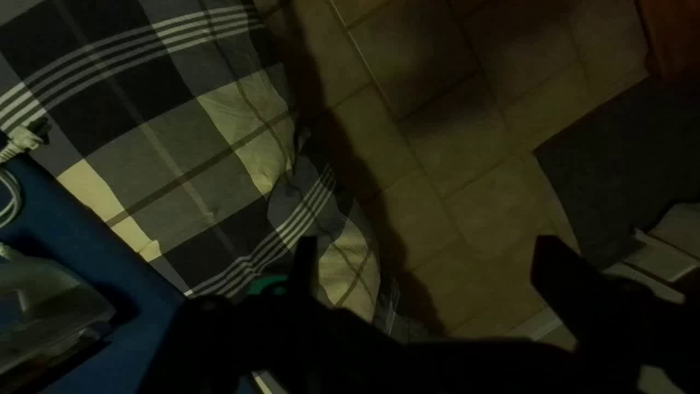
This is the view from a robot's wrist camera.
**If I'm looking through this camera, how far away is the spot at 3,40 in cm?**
40.4 centimetres.

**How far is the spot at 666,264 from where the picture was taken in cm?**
121.4 centimetres.

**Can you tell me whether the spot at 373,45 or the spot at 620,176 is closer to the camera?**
The spot at 373,45.

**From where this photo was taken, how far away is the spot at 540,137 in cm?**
118.0 centimetres.

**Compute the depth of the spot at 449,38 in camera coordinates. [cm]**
106.2 centimetres.

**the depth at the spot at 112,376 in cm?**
54.0 centimetres.

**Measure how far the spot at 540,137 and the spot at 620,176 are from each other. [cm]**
30.6 centimetres.

